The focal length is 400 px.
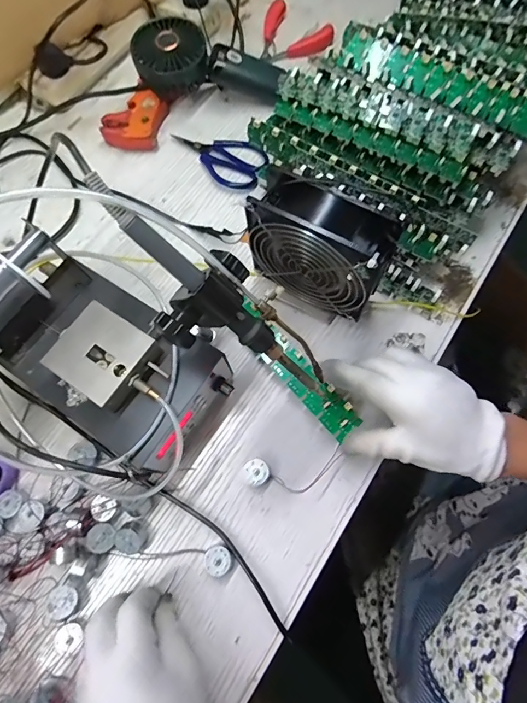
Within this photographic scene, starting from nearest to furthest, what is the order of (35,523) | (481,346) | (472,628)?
(472,628) → (35,523) → (481,346)

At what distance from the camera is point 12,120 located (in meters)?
0.524

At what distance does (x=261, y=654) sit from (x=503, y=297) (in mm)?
816

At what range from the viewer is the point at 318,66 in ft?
1.327

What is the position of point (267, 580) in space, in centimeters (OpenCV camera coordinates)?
(0.3, 19.1, 33.5)

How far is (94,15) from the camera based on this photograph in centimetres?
49.9

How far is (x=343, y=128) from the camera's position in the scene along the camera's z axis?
0.395 metres

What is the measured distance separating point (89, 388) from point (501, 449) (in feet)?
1.029

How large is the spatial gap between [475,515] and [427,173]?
0.373m

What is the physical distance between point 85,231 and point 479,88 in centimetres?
43.8

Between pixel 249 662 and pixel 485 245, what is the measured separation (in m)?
0.449

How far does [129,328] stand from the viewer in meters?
0.317

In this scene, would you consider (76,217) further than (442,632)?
Yes

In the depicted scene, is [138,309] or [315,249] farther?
[138,309]

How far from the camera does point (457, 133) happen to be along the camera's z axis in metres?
0.371

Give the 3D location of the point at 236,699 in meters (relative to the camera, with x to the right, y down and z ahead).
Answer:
(-0.020, 0.259, 0.299)

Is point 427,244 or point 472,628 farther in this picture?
point 427,244

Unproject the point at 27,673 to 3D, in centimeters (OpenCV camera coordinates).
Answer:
(-18.8, 25.7, 32.1)

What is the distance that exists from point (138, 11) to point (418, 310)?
534 mm

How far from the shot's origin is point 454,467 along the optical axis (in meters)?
0.309

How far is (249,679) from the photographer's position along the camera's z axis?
1.013ft

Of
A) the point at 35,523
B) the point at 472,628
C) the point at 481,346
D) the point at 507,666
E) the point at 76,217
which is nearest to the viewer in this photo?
the point at 507,666

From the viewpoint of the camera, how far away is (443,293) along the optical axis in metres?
0.413
